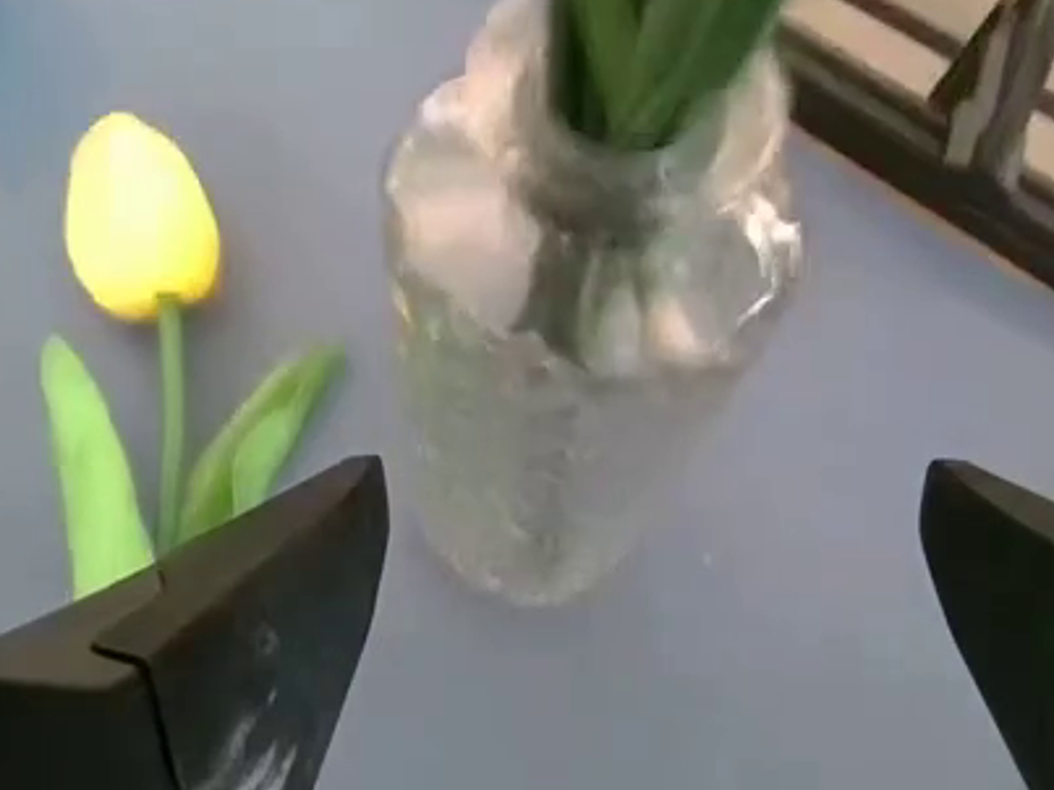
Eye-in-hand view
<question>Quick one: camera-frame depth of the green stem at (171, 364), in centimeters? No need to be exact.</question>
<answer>20 centimeters</answer>
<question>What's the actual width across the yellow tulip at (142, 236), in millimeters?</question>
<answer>35 millimeters</answer>
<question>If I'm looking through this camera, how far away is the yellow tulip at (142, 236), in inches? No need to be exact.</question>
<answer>8 inches</answer>
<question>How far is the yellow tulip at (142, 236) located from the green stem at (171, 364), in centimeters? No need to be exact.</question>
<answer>3 centimeters</answer>
